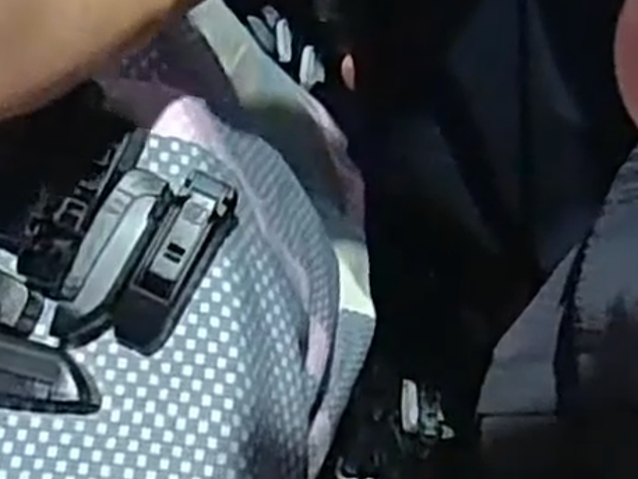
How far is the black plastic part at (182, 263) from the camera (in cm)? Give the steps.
Edge pixels: (221, 181), (127, 347)
Physical size ≈ 5.9 cm
Size in the image = √((221 − 127)² + (347 − 181)²) = 191 px
Focal length ≈ 980 px
Distance from the camera = focal length × physical size / size in the image = 980 × 5.9 / 191 = 30.3 cm
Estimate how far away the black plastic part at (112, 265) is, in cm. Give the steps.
Edge pixels: (149, 172), (67, 342)
Physical size ≈ 5.8 cm
Size in the image = √((149 − 67)² + (342 − 172)²) = 189 px
Distance from the camera = focal length × physical size / size in the image = 980 × 5.8 / 189 = 30.1 cm
